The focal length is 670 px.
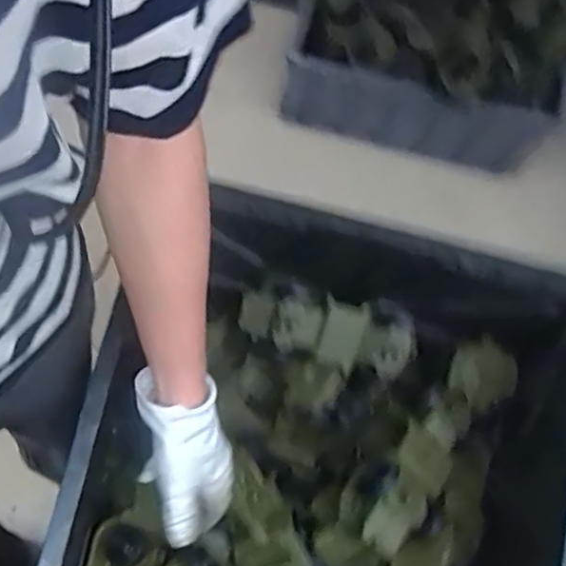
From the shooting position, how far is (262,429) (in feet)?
2.467

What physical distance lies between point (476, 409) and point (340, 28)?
2.915ft

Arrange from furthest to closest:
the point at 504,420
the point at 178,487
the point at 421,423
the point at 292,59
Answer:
1. the point at 292,59
2. the point at 504,420
3. the point at 421,423
4. the point at 178,487

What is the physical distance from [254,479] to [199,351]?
0.259 metres

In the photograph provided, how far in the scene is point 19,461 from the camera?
104.0cm

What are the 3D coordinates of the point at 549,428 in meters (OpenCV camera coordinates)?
(0.275, 0.159, 0.742)

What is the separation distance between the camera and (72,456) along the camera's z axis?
1.715 ft

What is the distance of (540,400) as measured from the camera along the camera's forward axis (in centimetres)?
75.8

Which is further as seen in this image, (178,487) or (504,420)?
(504,420)

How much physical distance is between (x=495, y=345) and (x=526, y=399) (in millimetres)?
80

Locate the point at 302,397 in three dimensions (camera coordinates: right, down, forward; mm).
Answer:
(22, 134, 779)

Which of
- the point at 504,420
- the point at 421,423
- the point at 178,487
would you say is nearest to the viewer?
the point at 178,487

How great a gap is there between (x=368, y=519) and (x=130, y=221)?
364 mm

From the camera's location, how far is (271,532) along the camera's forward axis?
2.252 ft

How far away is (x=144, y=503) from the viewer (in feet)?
2.096

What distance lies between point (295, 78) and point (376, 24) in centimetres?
16.0

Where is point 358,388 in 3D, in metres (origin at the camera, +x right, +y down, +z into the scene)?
(0.081, 0.122, 0.765)

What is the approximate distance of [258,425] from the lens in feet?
2.471

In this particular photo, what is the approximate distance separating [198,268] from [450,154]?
1085mm

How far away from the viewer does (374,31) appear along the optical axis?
4.507 feet

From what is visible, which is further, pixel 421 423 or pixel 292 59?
pixel 292 59

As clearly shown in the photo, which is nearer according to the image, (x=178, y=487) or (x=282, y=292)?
(x=178, y=487)

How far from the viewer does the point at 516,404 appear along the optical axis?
791mm
